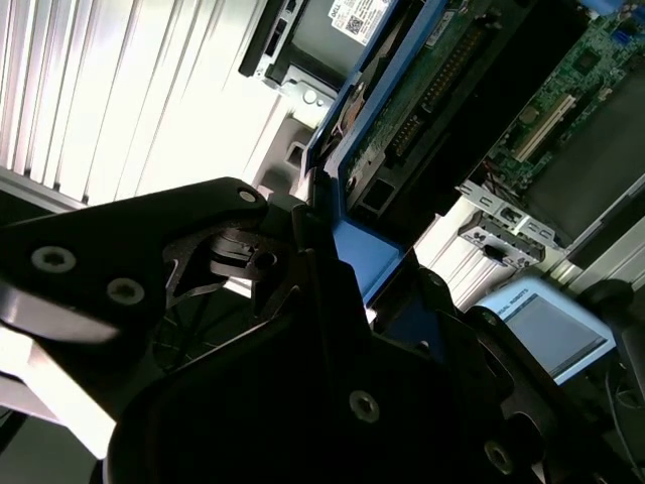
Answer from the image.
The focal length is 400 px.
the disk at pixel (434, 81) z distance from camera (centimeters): 11.9
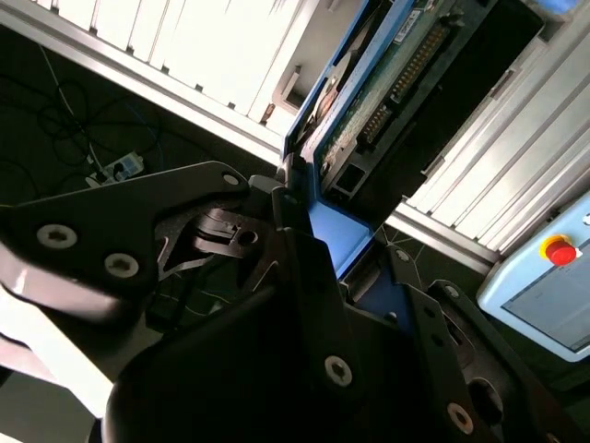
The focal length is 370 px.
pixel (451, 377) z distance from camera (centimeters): 7.9
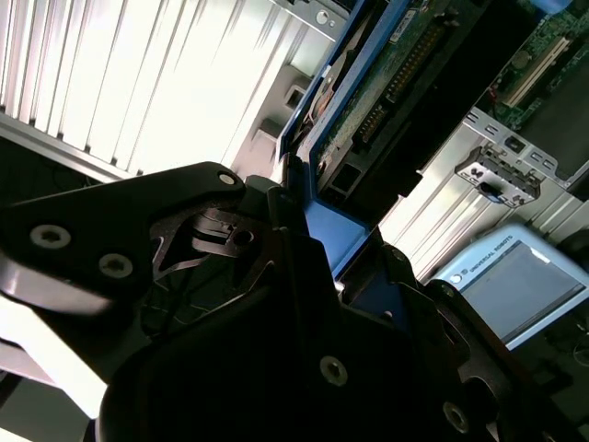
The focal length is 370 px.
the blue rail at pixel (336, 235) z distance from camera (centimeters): 13.2
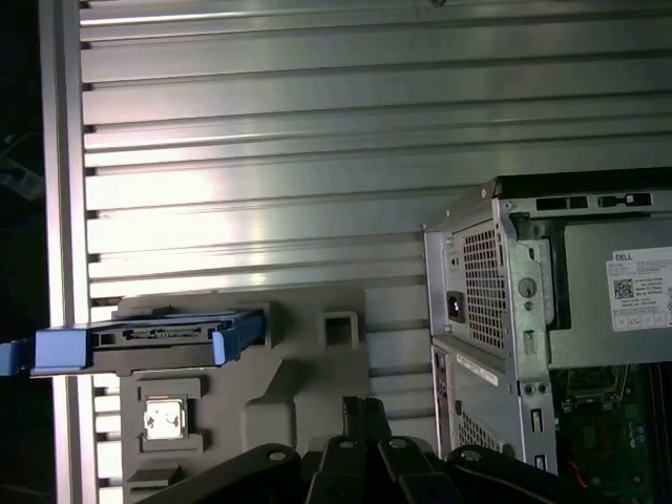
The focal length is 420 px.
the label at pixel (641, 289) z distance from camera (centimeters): 21.9
